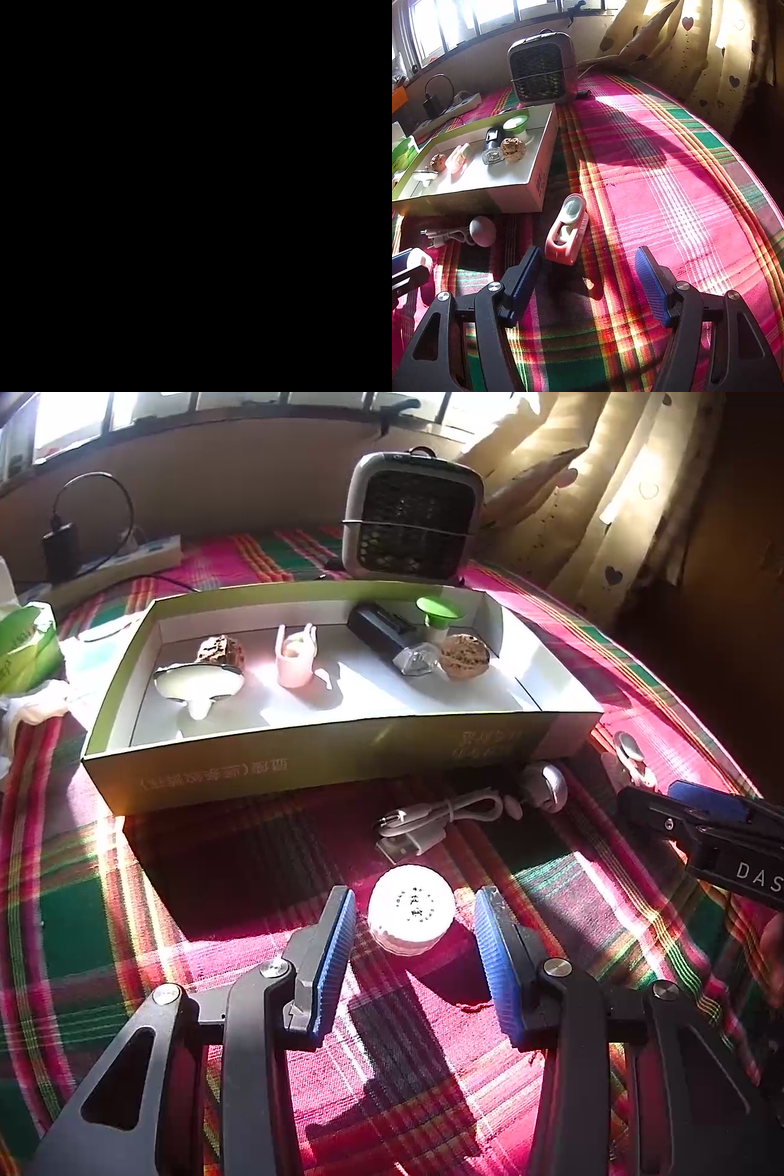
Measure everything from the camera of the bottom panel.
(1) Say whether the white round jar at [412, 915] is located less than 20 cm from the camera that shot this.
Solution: Yes.
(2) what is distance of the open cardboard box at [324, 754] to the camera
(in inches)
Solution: About 5.4 in from the camera.
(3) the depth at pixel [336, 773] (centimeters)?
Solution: 14.8 cm, roughly.
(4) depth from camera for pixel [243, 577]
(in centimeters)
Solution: It's 29.5 cm away.
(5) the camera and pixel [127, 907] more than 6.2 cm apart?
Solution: Yes.
